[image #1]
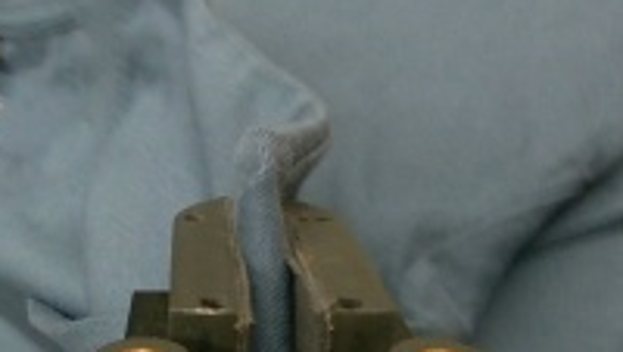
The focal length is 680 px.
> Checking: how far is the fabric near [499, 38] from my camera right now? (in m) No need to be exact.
about 0.23 metres
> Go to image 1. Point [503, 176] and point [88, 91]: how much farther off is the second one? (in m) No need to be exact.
about 0.04 metres
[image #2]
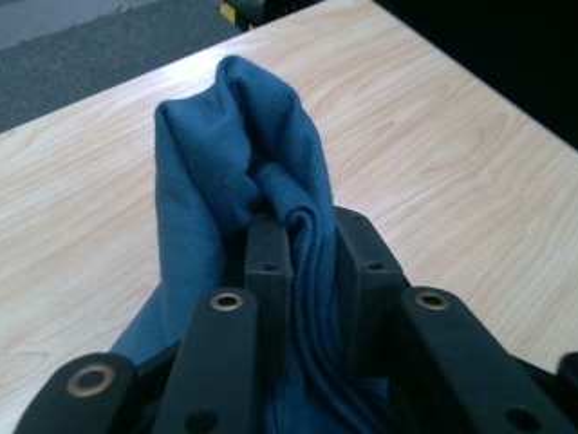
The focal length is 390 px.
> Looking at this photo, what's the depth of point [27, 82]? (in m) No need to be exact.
about 1.07 metres
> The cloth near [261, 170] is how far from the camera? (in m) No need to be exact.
about 0.10 metres
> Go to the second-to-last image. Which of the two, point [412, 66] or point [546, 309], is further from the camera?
point [412, 66]
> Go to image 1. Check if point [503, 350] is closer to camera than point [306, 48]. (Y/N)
Y
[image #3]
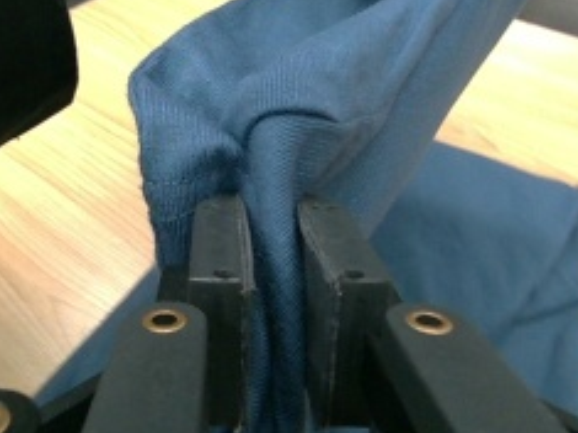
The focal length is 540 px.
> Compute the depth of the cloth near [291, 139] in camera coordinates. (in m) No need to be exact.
about 0.11 metres
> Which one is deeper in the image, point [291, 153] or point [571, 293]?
point [571, 293]
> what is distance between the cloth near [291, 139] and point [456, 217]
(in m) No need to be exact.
about 0.25 metres
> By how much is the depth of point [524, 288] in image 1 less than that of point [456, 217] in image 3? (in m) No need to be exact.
0.16 metres
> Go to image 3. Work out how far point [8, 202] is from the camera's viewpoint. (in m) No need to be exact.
about 0.34 metres
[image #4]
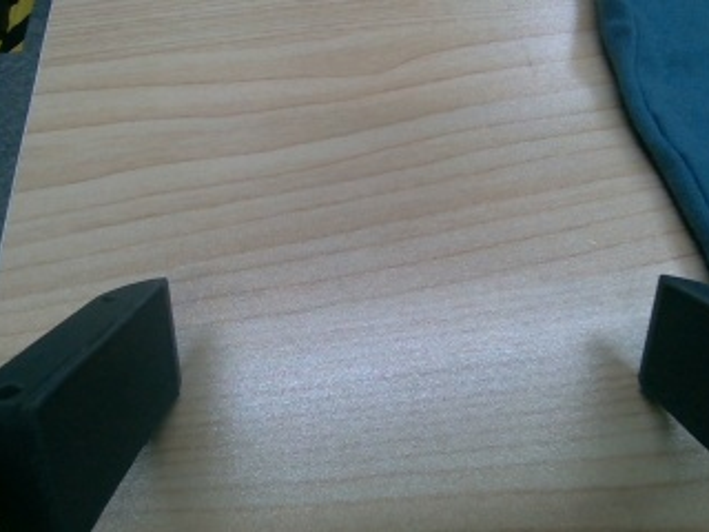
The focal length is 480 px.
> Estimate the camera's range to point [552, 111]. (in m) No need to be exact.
about 0.13 metres
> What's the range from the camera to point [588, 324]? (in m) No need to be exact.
about 0.10 metres
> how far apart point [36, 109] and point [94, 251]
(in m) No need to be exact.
about 0.05 metres
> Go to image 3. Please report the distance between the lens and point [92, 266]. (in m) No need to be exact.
about 0.31 metres
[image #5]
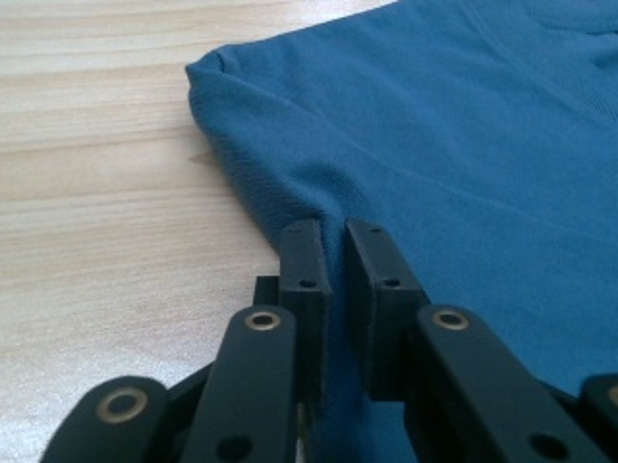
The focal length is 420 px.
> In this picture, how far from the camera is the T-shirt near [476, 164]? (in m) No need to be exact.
about 0.14 metres
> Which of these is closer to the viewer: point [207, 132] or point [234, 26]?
point [207, 132]
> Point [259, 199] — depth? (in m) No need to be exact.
about 0.10 metres
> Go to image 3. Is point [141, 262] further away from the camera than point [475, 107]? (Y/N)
N
